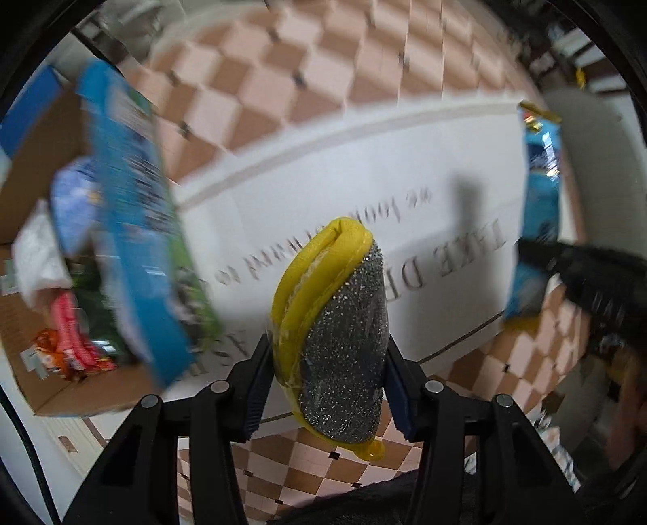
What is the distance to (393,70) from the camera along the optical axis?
0.566ft

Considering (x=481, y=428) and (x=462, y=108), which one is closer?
(x=481, y=428)

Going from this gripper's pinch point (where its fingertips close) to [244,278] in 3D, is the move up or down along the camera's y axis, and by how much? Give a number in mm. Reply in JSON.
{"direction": "up", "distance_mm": 30}

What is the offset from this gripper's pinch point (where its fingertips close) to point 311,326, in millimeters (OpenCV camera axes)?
(-3, -18, -51)

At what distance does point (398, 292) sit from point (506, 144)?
20.4 cm

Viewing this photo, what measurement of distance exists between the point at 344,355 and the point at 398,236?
5.30 inches

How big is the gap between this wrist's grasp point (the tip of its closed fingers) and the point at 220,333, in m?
0.109

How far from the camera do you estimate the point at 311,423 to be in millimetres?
91

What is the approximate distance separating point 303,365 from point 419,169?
7.13 inches

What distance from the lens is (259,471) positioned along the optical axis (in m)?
0.222

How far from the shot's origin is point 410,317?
7.98 inches

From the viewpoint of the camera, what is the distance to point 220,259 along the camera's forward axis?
189 millimetres

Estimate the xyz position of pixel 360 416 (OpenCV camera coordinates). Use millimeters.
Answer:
(17, 62, 95)

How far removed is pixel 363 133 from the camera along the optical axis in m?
0.182

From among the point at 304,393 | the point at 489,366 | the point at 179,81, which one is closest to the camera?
the point at 304,393

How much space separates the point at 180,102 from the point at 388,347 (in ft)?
0.841

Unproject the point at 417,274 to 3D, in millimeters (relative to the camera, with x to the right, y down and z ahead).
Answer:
(80, 1, 198)

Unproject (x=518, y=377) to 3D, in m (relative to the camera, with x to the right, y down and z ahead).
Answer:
(0.255, 0.136, 0.227)

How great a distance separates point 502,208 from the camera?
0.194 m

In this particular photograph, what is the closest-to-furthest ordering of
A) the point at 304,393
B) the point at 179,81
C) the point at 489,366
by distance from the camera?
the point at 304,393, the point at 179,81, the point at 489,366

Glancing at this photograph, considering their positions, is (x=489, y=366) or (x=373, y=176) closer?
(x=373, y=176)

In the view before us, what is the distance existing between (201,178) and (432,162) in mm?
196

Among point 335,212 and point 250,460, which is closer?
point 335,212

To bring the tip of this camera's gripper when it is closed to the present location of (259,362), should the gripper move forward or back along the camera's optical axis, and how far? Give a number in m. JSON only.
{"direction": "back", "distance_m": 0.042}

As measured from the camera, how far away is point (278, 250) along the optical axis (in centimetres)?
19.1

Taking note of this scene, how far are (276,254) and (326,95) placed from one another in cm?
14.5

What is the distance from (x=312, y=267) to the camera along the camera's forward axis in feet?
0.259
